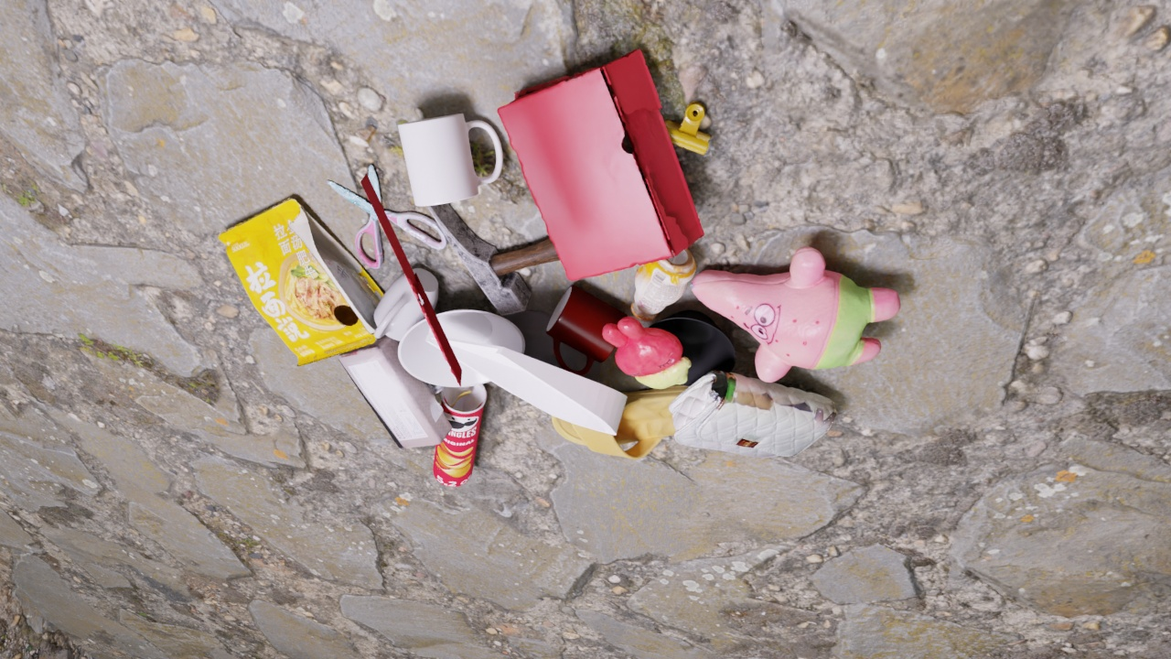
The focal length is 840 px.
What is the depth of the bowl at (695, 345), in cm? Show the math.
Opposite edges: (678, 312), (713, 371)
Real size ≈ 8.9 cm
Apparent size = √((713 − 678)² + (371 − 312)²) = 69 px
Distance = focal length × real size / apparent size = 840 × 8.9 / 69 = 108.3 cm
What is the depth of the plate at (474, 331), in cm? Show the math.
Opposite edges: (397, 348), (524, 348)
Real size ≈ 17.8 cm
Apparent size = 524 − 397 = 127 px
Distance = focal length × real size / apparent size = 840 × 17.8 / 127 = 117.7 cm
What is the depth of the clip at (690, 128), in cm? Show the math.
Opposite edges: (695, 101), (695, 153)
Real size ≈ 5.5 cm
Apparent size = 153 − 101 = 52 px
Distance = focal length × real size / apparent size = 840 × 5.5 / 52 = 88.8 cm
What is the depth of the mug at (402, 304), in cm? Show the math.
Opposite edges: (433, 274), (375, 336)
Real size ≈ 11.5 cm
Apparent size = √((433 − 375)² + (336 − 274)²) = 85 px
Distance = focal length × real size / apparent size = 840 × 11.5 / 85 = 113.6 cm
